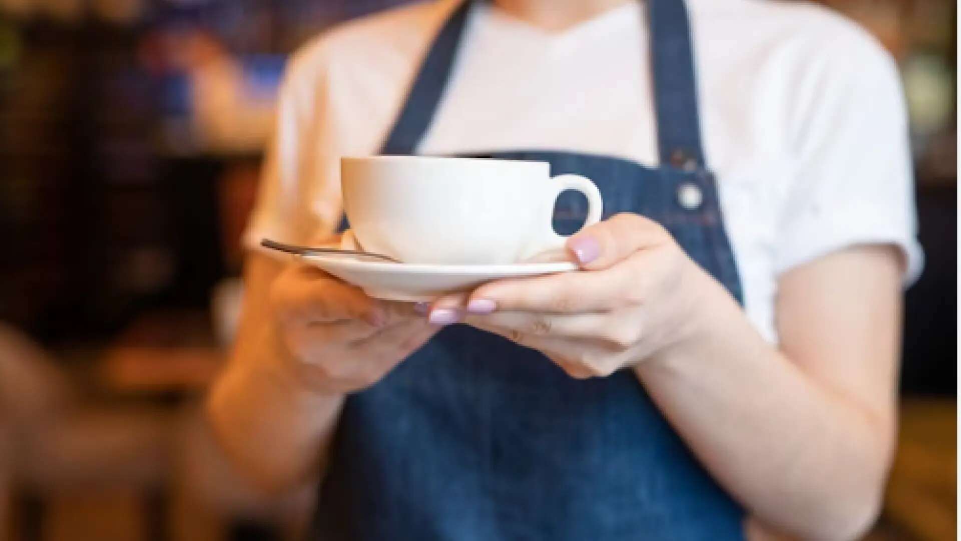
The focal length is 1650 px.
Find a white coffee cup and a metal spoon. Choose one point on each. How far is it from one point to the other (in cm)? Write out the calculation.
White coffee cup: pixel (457, 208), depth ~ 86.8 cm
Metal spoon: pixel (321, 250), depth ~ 86.6 cm
Difference in the image plane ~ 7.5 cm
Depth difference = 86.8 - 86.6 = 0.2 cm
Straight-line distance = sqrt(difference in the image plane**2 + depth difference**2) = sqrt(7.5**2 + 0.2**2) = 7.5 cm
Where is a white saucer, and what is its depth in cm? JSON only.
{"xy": [422, 275], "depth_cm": 80.7}
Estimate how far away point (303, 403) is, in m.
1.087
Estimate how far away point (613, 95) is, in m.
1.144
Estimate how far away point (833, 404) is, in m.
1.045
